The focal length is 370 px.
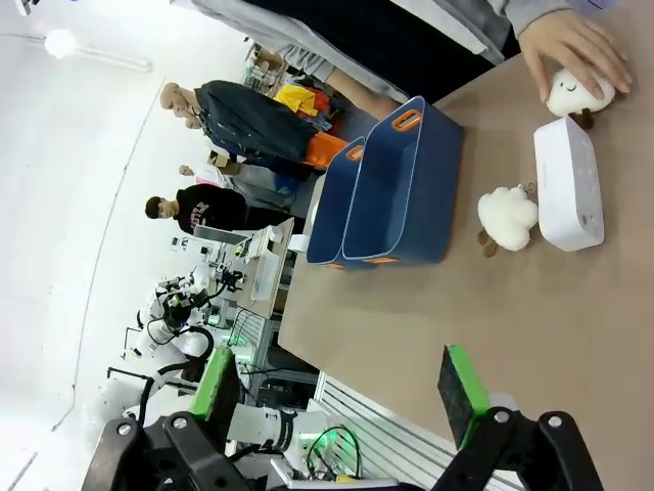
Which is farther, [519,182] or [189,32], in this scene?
[189,32]

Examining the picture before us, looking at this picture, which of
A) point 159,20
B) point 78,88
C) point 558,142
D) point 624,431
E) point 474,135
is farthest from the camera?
point 78,88

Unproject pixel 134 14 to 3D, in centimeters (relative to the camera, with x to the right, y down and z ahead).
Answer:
(-218.4, -268.6, 317.6)

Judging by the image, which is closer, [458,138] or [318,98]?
[458,138]

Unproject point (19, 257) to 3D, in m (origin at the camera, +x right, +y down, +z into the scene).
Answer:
(-3.755, 0.056, 3.417)

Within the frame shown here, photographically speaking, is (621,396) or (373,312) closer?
(621,396)

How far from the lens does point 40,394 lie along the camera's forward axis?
3.46 meters

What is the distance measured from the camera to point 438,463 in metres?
0.61

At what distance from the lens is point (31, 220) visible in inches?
137.28

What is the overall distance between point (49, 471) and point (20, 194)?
3179 millimetres

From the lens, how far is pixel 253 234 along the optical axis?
304.3 cm

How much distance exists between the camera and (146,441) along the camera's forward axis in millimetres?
88

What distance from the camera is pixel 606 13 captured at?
323 mm

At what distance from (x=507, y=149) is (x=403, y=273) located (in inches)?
11.20

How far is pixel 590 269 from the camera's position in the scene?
0.32 m

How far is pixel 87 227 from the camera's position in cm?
386.9

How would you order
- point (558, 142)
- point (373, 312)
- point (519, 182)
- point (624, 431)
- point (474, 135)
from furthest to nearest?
point (373, 312) > point (474, 135) > point (519, 182) > point (558, 142) > point (624, 431)

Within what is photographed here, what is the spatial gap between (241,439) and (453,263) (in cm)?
76.3

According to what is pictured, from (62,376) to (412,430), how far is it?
471.3cm

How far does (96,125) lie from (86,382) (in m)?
3.25

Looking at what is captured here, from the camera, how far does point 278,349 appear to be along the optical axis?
2.30 meters

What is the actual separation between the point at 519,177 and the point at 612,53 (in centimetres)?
21.7

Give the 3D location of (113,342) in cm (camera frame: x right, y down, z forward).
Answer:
(-268.8, 112.4, 404.5)
